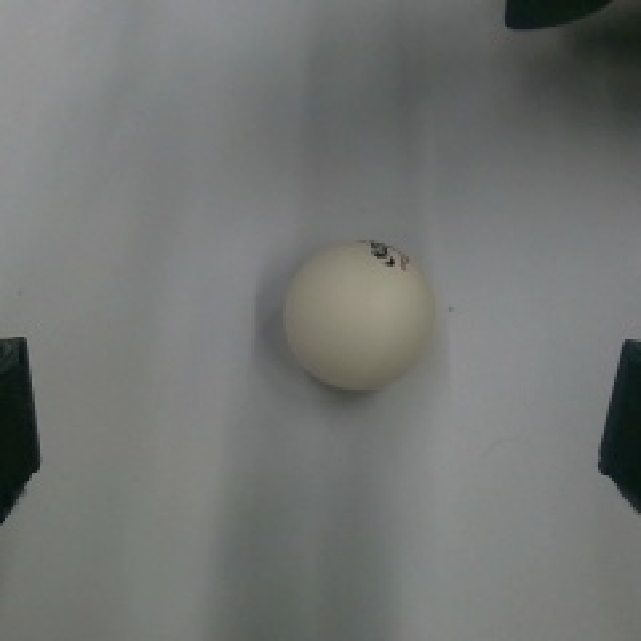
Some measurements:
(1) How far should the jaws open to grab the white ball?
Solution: Best guess: 3.8 cm.
